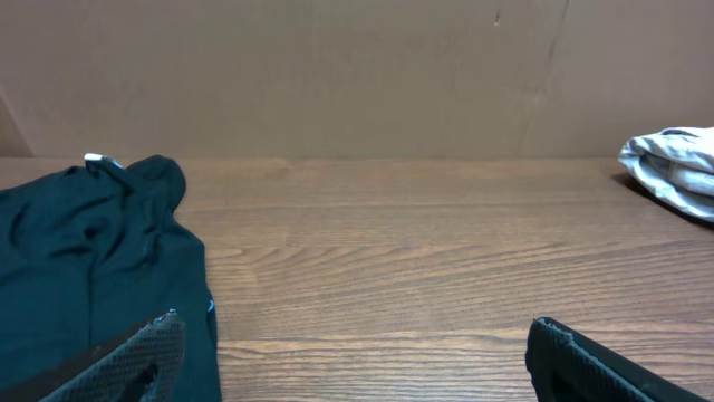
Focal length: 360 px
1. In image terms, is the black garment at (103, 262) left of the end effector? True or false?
True.
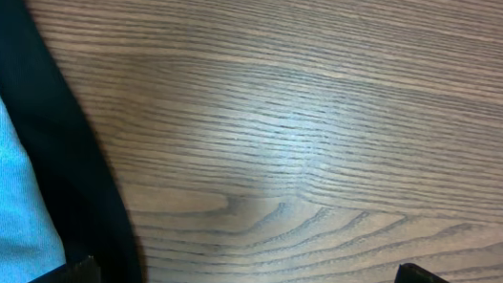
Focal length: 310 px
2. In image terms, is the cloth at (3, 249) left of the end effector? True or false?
True.
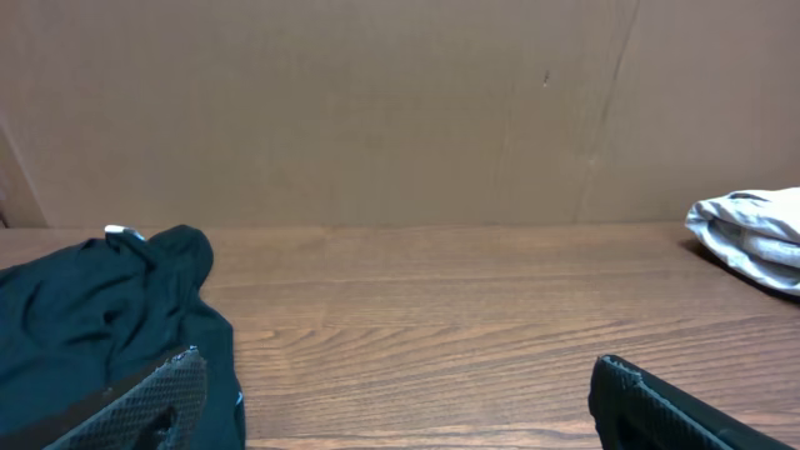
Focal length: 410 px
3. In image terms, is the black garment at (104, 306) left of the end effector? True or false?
True.
